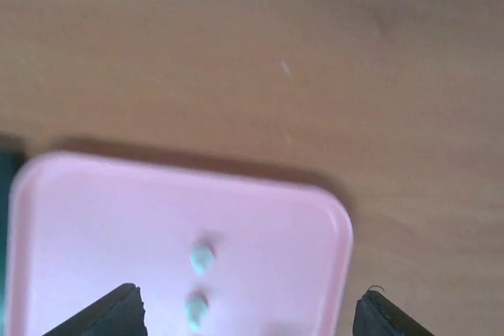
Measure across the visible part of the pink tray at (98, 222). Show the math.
Real size ≈ 22.3 cm
Edge pixels: (10, 262), (338, 308)
Apparent size = √((338 - 10)² + (308 - 262)²) = 331 px
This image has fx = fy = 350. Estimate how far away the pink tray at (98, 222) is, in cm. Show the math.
Depth = focal length × real size / apparent size = 350 × 22.3 / 331 = 23.6 cm
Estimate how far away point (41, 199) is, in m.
0.225
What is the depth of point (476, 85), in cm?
23.5
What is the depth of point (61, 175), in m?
0.224
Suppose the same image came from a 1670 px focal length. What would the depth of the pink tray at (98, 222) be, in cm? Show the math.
Depth = focal length × real size / apparent size = 1670 × 22.3 / 331 = 112.5 cm
